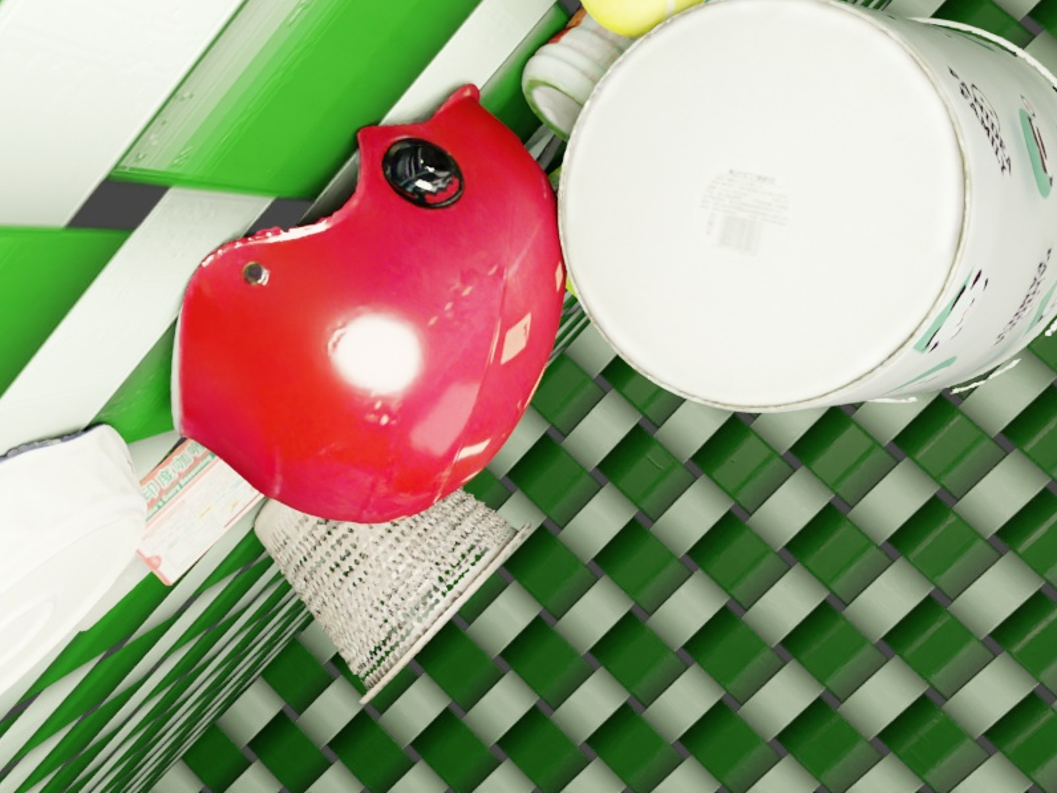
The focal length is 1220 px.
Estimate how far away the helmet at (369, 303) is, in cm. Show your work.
Edges: (180, 434), (527, 148)
Actual span ≈ 22.5 cm
Span in pixels = sqrt((527 - 180)^2 + (434 - 148)^2) = 450 px
Depth = focal length * actual span / span in pixels = 1220 * 22.5 / 450 = 61.0 cm
